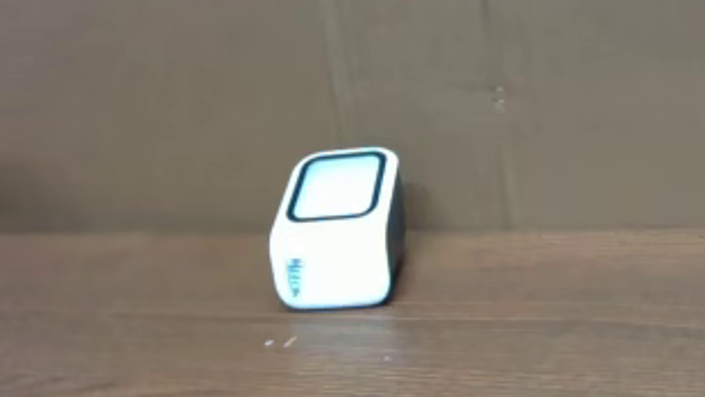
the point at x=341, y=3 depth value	64 cm
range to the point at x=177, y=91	74 cm
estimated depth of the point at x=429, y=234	66 cm
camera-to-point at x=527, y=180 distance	62 cm
